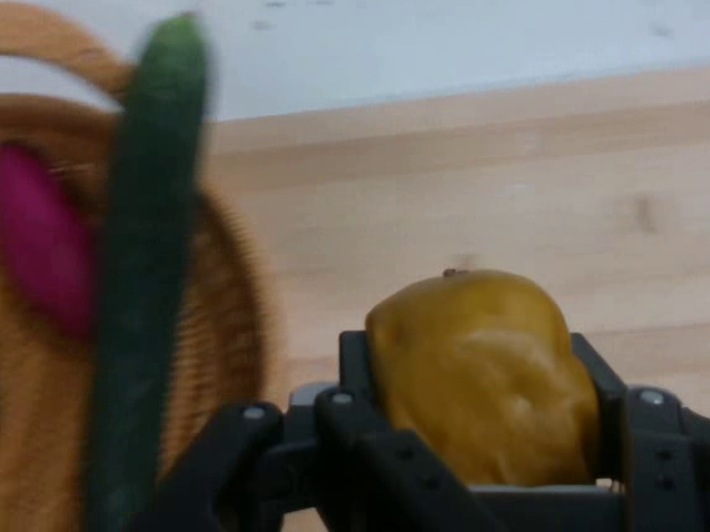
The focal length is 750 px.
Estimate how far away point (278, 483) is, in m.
0.130
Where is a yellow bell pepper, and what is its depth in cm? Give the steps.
Position in the image: (478, 371)
Endpoints: (381, 400), (583, 367)
Size in the image = √((583 − 381)² + (400 − 367)²) = 205 px
Real size ≈ 4.0 cm
Depth = focal length × real size / size in the image = 750 × 4.0 / 205 = 14.6 cm
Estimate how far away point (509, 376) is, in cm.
14.0
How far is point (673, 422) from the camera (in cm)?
12.4
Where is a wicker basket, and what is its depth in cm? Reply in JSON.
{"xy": [22, 485], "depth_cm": 37.8}
